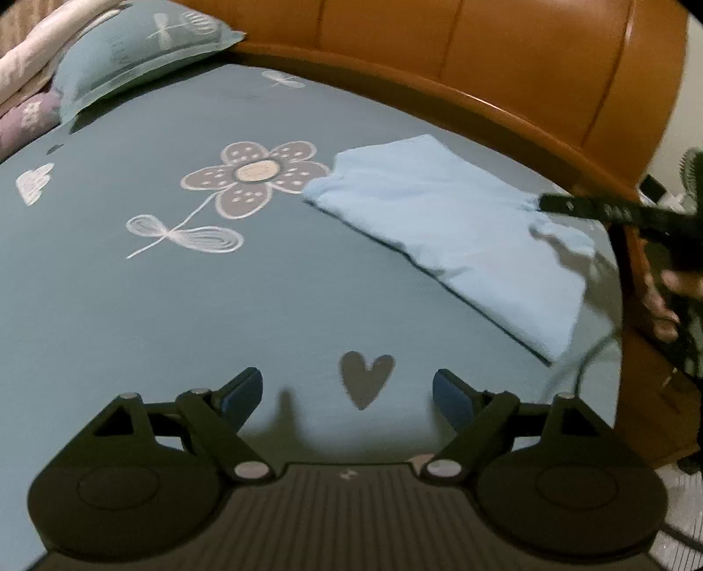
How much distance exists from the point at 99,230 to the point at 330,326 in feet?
0.818

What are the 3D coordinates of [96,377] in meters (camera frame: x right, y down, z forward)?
(-0.175, 0.056, 0.171)

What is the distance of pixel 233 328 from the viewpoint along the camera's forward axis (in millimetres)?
213

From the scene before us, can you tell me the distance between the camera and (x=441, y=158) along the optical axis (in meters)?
0.346

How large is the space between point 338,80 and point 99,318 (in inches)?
22.23

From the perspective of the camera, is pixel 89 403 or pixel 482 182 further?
pixel 482 182

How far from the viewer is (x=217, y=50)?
538 mm

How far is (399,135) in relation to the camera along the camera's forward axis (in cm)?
42.8

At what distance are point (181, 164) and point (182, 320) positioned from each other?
220 millimetres

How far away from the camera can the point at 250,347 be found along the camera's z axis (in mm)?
207

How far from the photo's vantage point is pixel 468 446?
67 mm

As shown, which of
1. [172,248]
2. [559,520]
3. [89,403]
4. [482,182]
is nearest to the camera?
[559,520]

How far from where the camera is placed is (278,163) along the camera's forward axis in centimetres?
34.3

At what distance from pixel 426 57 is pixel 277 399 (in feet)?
1.781

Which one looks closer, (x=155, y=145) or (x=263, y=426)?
(x=263, y=426)

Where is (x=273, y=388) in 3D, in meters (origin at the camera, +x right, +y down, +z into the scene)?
(-0.047, 0.057, 0.194)

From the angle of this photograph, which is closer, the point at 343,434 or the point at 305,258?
the point at 343,434

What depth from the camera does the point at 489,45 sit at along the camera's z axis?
0.360 meters

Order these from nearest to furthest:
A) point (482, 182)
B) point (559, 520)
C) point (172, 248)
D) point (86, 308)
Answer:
point (559, 520) < point (86, 308) < point (172, 248) < point (482, 182)

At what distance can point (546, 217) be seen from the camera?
1.021 feet

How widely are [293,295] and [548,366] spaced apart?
0.213m

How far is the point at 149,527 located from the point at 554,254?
1.133ft

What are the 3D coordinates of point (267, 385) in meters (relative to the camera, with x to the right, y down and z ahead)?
(-0.051, 0.055, 0.194)
